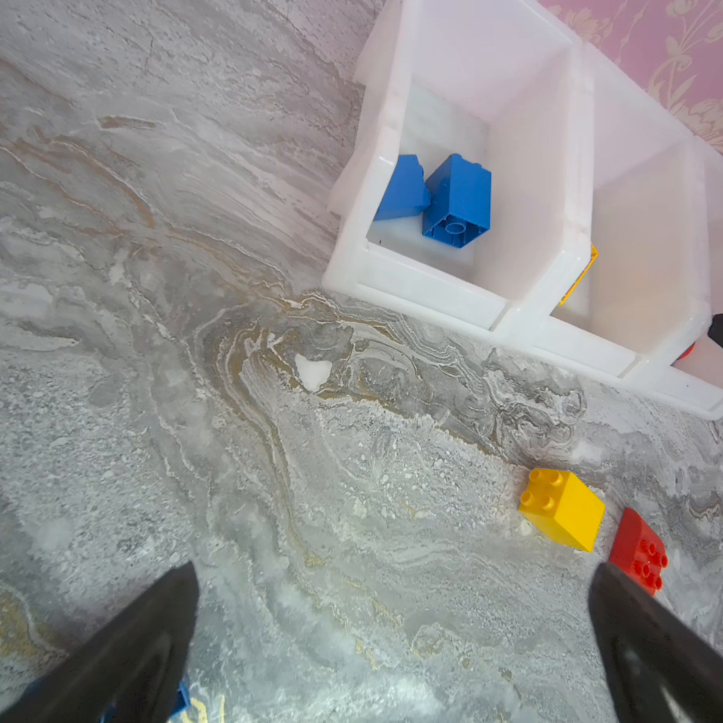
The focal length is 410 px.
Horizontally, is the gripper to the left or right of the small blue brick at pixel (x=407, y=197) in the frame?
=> left
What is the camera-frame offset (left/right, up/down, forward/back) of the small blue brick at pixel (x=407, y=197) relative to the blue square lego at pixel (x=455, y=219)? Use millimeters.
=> left by 30 millimetres, up by 11 millimetres, back by 6 millimetres
